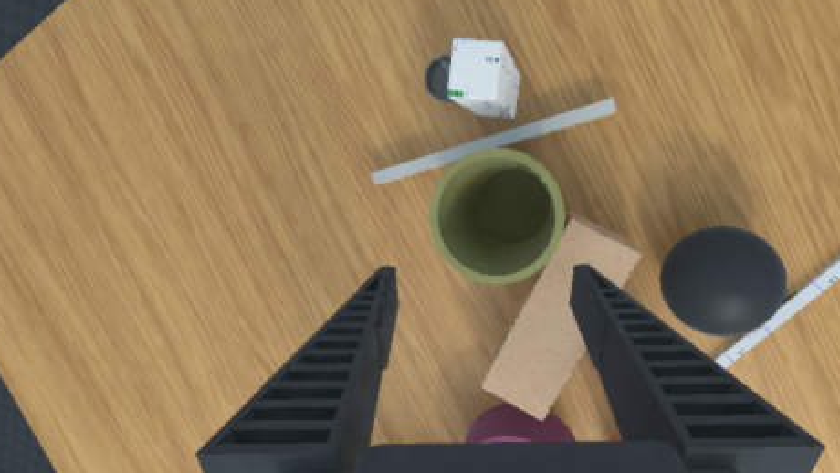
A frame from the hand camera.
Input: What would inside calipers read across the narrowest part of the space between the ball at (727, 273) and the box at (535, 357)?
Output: 18 mm
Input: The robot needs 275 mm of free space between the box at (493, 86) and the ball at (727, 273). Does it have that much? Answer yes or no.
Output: no
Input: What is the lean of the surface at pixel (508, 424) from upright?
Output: 0 deg
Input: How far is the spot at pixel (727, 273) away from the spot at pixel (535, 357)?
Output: 120 mm
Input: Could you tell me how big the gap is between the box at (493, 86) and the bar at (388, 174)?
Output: 8 mm
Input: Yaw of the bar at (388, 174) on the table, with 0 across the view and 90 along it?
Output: 17 deg
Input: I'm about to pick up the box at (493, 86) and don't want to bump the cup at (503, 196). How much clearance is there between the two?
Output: 23 mm
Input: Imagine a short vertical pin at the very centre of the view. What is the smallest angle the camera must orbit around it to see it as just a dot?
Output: 20 deg
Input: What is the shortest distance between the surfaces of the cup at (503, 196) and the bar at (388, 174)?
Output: 10 mm
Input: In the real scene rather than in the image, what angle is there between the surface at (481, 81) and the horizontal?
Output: 0 deg
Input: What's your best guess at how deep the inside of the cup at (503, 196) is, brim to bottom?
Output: 81 mm
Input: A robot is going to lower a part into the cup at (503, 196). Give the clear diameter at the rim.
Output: 65 mm
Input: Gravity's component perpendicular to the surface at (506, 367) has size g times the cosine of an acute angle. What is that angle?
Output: 1 deg
